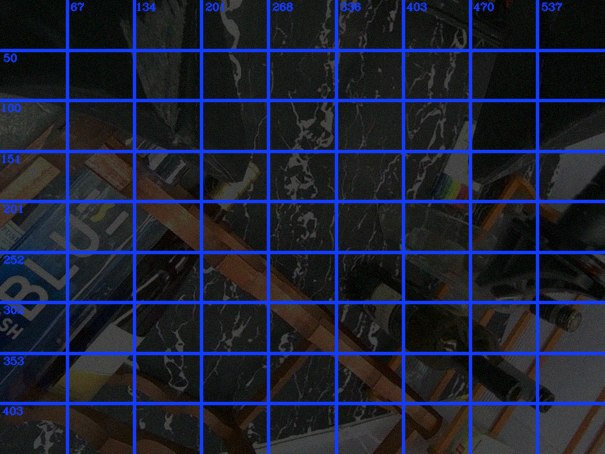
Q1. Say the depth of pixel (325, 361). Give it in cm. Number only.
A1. 68.0

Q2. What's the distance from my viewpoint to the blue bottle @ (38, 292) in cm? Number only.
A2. 28.4

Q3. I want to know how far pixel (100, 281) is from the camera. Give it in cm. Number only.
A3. 29.6

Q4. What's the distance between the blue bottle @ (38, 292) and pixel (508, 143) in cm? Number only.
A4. 29.7

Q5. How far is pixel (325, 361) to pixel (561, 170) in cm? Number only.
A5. 63.6

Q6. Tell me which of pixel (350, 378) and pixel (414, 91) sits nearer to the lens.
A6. pixel (414, 91)

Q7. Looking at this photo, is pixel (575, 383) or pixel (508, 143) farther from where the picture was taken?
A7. pixel (575, 383)

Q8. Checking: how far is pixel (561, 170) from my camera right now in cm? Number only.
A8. 82.6

